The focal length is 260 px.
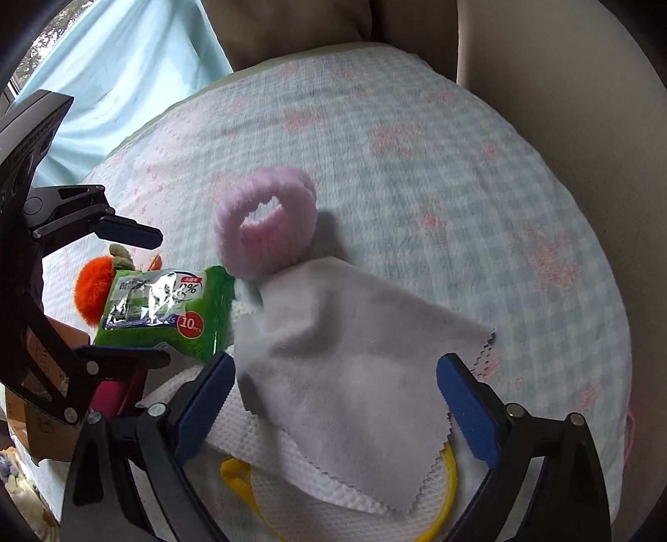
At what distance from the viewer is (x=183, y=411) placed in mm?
67

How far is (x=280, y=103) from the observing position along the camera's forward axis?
272 millimetres

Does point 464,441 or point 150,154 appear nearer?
point 464,441

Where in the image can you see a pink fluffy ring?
[267,225]

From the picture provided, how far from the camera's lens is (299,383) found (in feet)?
0.381

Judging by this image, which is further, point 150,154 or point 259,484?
point 150,154

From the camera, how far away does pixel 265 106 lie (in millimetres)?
279

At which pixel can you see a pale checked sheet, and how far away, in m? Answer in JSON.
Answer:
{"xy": [459, 188], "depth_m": 0.168}

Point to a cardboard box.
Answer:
(46,434)

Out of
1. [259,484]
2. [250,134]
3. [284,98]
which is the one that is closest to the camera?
[259,484]

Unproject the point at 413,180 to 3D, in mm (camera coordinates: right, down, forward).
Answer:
(61, -81, 179)

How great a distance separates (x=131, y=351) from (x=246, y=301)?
87 millimetres

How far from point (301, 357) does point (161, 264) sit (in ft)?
0.597

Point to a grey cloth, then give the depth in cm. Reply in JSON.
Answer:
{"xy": [354, 355], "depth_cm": 13.2}

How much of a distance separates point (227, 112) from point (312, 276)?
33.7 cm

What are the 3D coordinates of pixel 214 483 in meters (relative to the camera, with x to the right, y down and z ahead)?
(-0.084, 0.138, 0.123)

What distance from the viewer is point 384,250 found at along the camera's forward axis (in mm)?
162

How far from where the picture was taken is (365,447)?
102mm

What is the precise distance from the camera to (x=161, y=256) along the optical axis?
0.213 m

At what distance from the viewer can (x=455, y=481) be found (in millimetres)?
92

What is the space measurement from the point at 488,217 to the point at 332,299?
12.4 cm

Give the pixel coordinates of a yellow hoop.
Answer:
(448,480)

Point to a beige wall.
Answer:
[563, 63]
